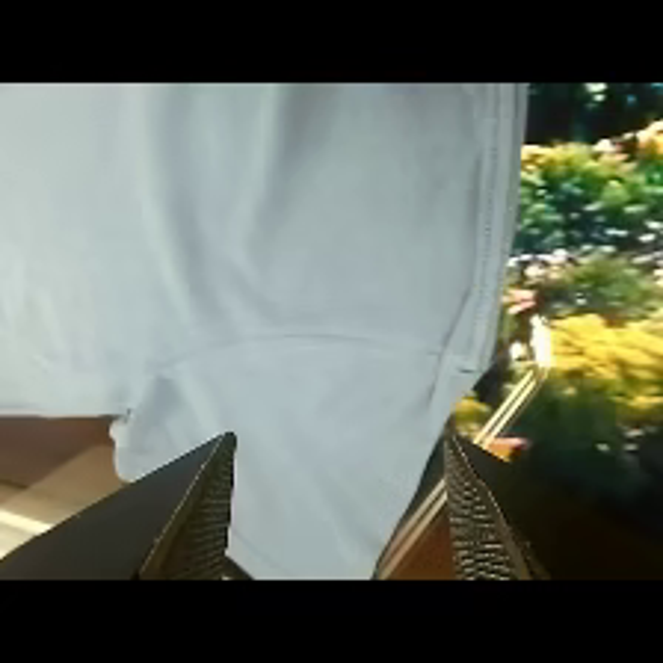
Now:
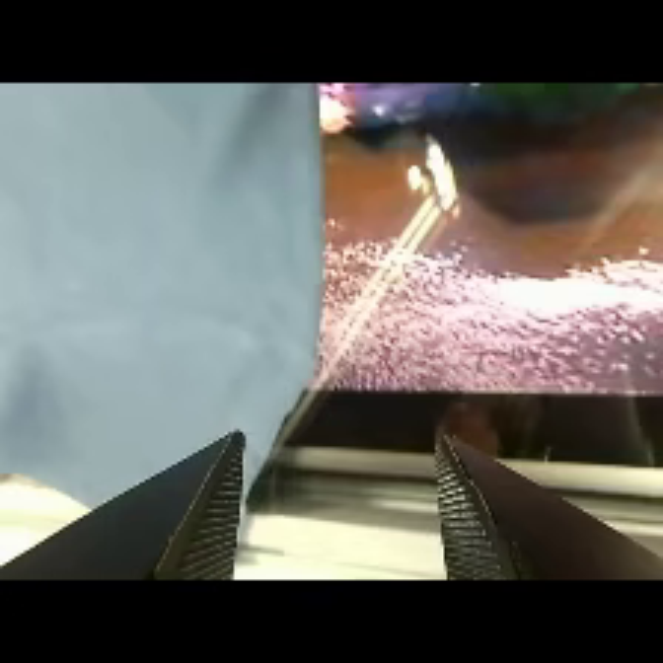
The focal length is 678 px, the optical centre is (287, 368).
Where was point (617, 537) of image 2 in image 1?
on the gripper
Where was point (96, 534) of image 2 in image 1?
on the gripper
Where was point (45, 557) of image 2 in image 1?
on the gripper
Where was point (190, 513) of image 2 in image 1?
on the gripper
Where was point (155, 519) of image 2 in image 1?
on the gripper
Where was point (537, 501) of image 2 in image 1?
on the gripper
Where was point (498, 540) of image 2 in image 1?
on the gripper
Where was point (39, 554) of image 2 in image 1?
on the gripper
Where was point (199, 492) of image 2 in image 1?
on the gripper
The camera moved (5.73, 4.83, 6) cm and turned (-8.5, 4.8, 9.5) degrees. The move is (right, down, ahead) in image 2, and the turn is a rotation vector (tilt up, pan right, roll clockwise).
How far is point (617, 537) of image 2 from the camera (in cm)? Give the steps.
Same point in image 1: it moves with the camera, so can't triangulate
Depth by eye: about 11.7 cm
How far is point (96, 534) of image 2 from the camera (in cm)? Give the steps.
Same point in image 1: it moves with the camera, so can't triangulate
Depth by eye: about 11.6 cm
